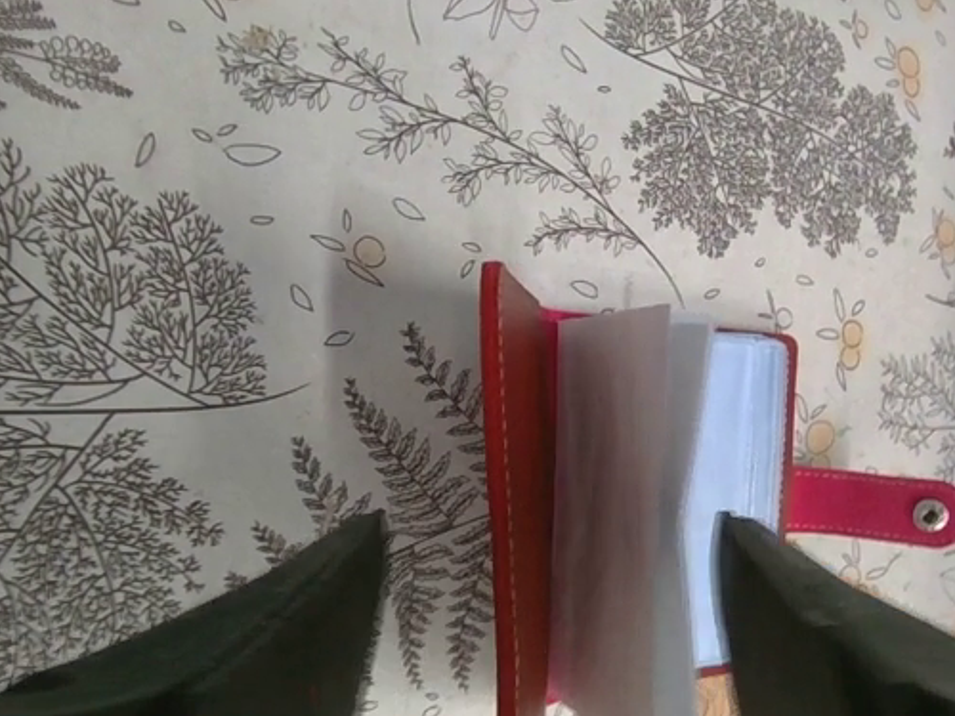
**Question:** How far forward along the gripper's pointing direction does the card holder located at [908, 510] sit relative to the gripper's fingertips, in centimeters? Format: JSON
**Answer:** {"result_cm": 5.9}

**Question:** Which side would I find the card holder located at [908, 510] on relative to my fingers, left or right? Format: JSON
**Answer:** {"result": "right"}

